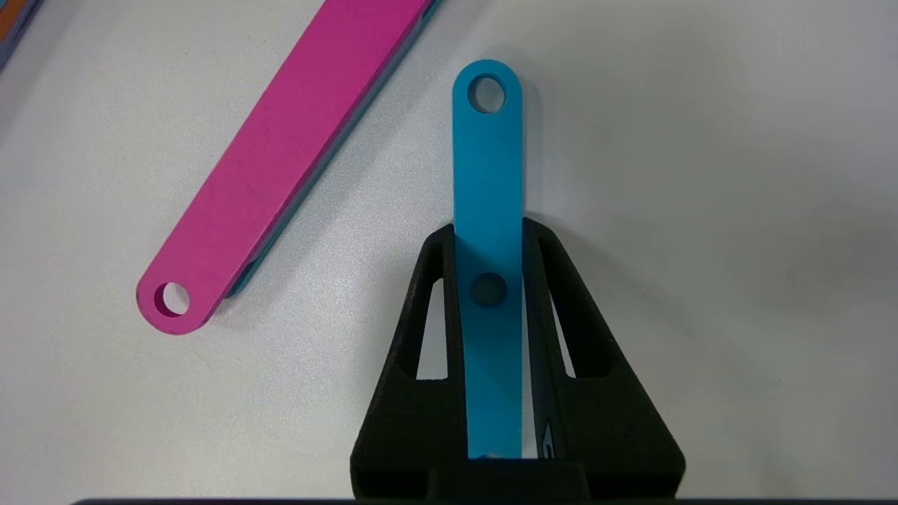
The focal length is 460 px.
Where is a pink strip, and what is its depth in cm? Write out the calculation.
Position in the image: (356, 32)
Edges: (241, 128), (309, 175)
Span in pixels = √((309 − 241)² + (175 − 128)²) = 83 px
Real span ≈ 2.0 cm
Distance from the camera = focal length × real span ÷ span in pixels = 460 × 2.0 ÷ 83 = 11.1 cm
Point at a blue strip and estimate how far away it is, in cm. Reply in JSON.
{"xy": [487, 134], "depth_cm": 11.6}
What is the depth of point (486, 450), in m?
0.127
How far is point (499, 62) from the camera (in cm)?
12.2
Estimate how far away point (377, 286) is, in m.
0.129
